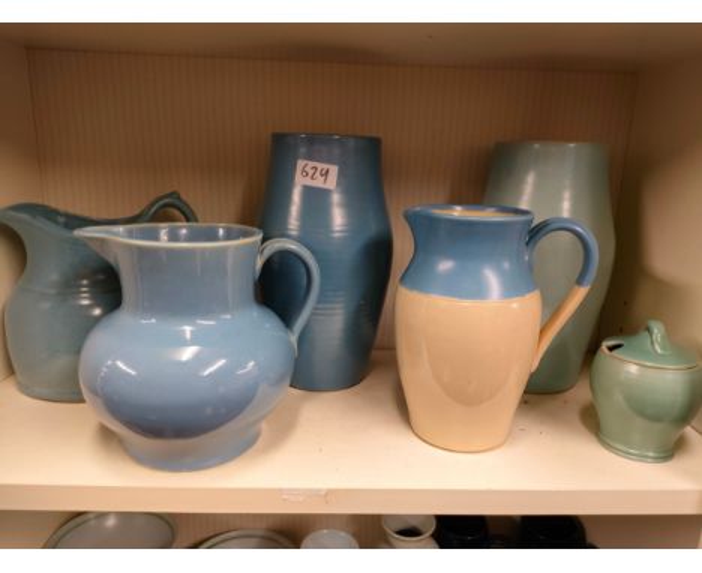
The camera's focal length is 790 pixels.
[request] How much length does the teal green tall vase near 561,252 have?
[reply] 235 millimetres.
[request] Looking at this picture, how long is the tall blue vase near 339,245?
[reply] It comes to about 244 millimetres.
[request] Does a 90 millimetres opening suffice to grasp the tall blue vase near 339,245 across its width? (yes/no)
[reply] no
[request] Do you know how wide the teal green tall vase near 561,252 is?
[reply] Around 128 millimetres across.
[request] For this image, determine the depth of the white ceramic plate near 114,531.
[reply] Roughly 906 millimetres from the viewpoint.
